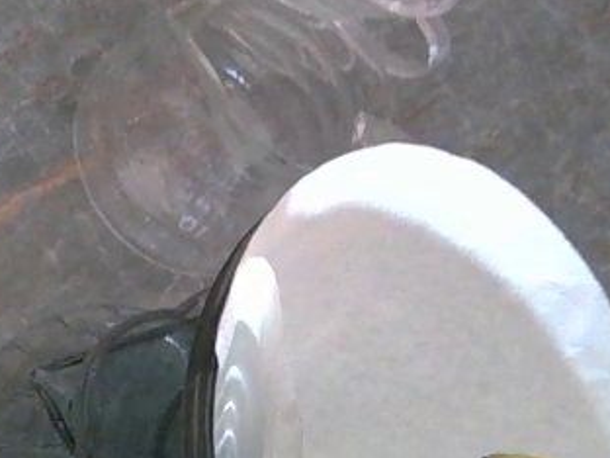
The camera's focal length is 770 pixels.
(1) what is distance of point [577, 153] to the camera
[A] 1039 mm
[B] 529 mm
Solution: B
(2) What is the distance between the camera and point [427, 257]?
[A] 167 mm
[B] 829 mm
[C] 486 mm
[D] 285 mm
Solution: A
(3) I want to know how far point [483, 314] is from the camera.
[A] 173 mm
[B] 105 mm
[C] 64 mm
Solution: A
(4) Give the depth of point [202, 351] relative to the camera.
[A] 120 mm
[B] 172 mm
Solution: A
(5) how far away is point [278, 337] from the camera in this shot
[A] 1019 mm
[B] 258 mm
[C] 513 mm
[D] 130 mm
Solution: D
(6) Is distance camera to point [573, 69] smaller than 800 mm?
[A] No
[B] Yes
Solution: B
